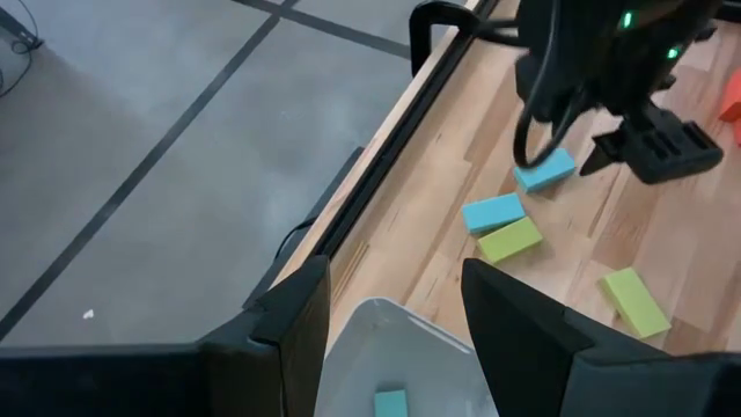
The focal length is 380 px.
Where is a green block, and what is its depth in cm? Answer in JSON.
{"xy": [518, 235], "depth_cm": 39.0}
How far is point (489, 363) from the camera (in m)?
0.088
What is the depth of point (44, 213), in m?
1.657
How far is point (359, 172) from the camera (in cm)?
45.7
